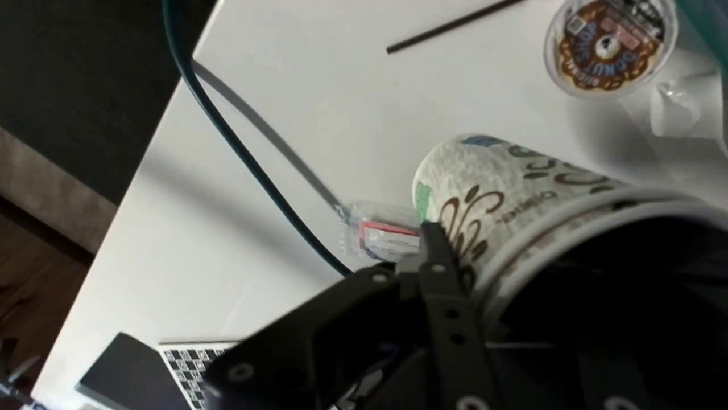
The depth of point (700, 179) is 254 millimeters.
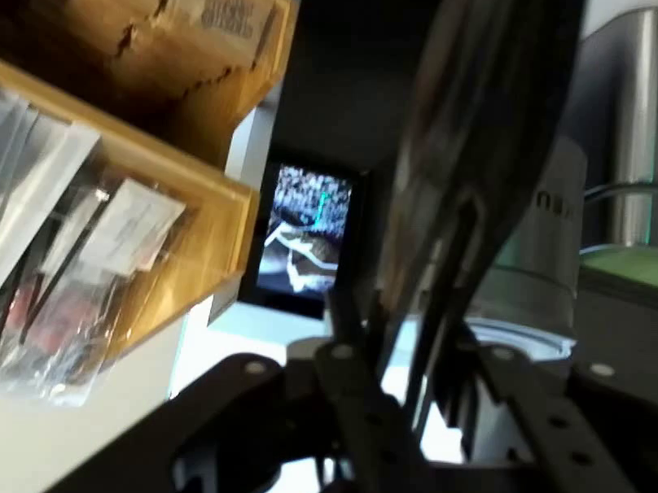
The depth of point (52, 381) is 408 millimeters.
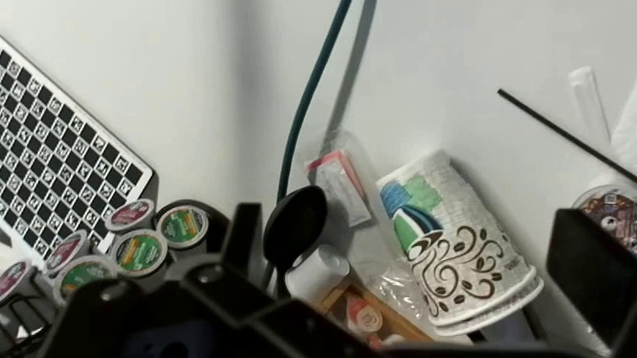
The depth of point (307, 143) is 496 millimeters.
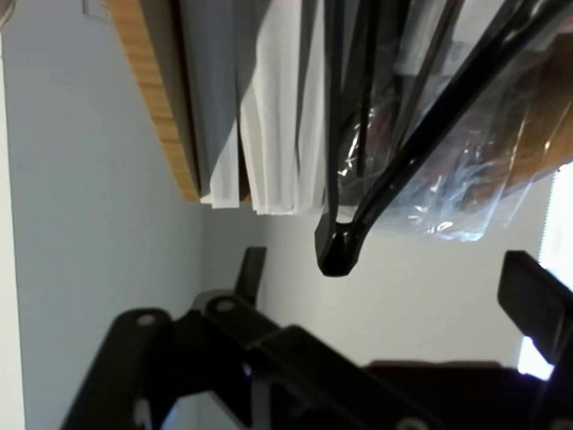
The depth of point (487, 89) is 186 millimeters.
